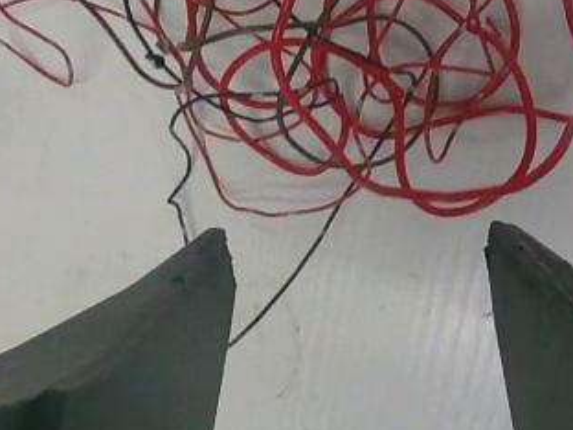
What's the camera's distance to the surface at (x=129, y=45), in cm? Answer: 26.5
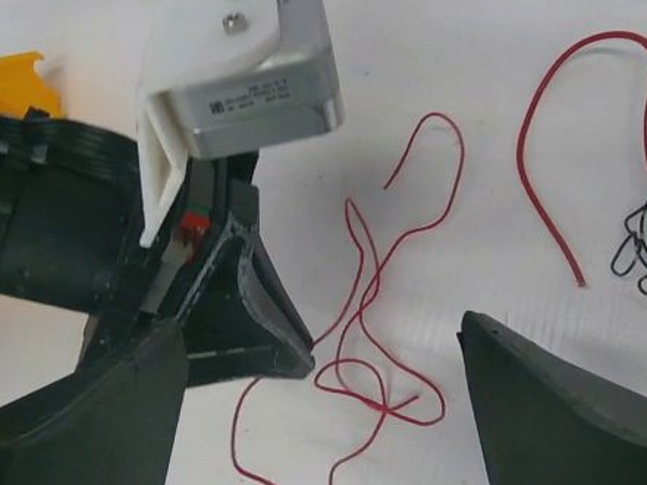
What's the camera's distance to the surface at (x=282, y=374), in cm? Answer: 25.6
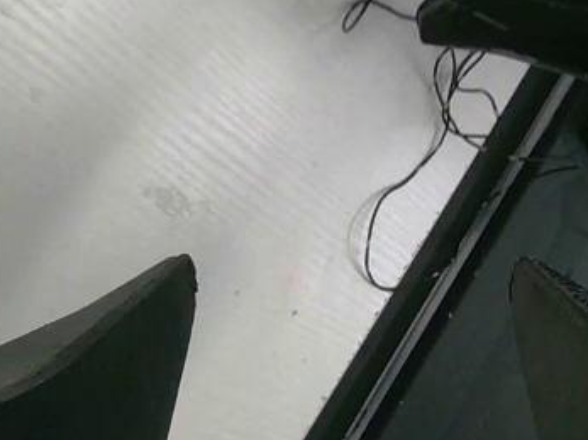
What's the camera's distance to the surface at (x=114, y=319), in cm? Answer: 10.9
